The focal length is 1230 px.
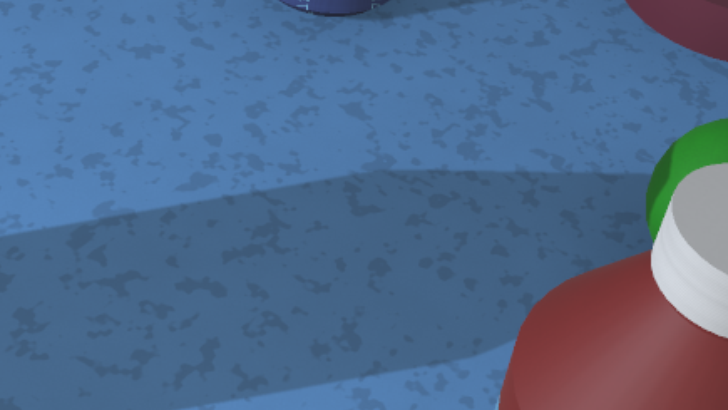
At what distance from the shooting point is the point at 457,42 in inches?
19.01

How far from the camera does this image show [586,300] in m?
0.23

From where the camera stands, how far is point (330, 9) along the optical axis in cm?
47.6

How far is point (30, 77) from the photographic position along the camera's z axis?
439 millimetres
